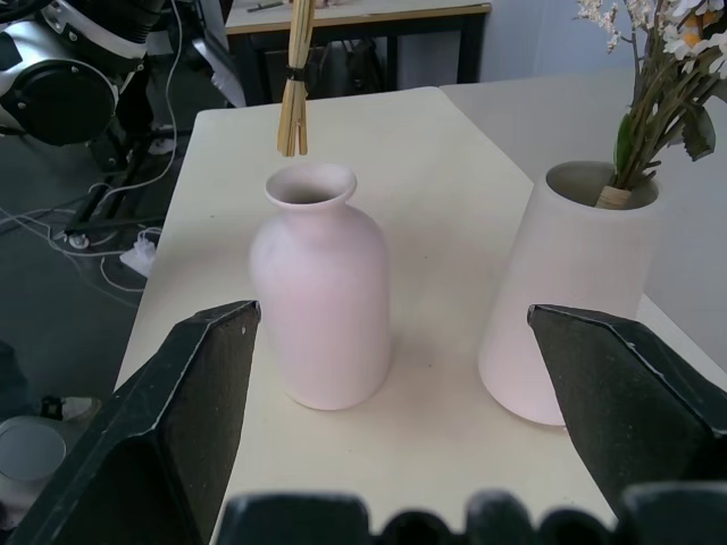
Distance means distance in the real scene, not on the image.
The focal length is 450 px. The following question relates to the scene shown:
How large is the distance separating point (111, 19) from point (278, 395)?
0.27 metres

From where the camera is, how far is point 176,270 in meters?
0.40

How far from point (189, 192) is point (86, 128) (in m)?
0.20

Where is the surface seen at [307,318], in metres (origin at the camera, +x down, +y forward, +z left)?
(0.023, 0.230, 0.026)

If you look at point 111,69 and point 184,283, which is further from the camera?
point 184,283

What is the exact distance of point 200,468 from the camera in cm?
6.7

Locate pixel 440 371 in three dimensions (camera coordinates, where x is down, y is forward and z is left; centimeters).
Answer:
(6.7, 30.0, -5.6)

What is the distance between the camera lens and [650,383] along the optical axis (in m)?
0.07

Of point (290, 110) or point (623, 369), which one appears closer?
point (623, 369)

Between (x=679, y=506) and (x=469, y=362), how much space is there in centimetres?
26.1

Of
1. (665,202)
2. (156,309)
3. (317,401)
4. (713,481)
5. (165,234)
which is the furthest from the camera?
(165,234)

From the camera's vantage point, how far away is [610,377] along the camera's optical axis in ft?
0.24

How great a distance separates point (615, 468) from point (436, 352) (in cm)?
24.0

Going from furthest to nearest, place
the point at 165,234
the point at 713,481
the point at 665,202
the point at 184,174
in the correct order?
1. the point at 184,174
2. the point at 165,234
3. the point at 665,202
4. the point at 713,481

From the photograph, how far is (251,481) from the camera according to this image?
0.25 metres

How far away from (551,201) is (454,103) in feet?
1.84

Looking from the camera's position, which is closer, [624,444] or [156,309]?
[624,444]

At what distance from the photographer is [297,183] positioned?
237mm

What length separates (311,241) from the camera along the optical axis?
214mm

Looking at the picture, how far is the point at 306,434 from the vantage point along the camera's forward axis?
0.881ft

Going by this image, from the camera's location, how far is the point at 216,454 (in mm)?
74

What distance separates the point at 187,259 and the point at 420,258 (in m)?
0.21

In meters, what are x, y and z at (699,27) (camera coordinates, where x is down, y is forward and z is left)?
(-0.088, 0.158, -0.122)
